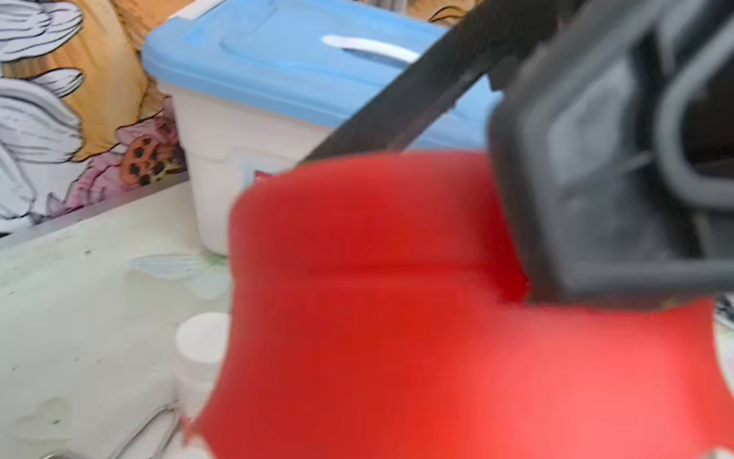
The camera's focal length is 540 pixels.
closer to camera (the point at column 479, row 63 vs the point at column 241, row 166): point at column 479, row 63
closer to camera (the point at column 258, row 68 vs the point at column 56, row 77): point at column 258, row 68
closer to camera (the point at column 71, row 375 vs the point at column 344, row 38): point at column 71, row 375
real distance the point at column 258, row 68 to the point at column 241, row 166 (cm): 7.9
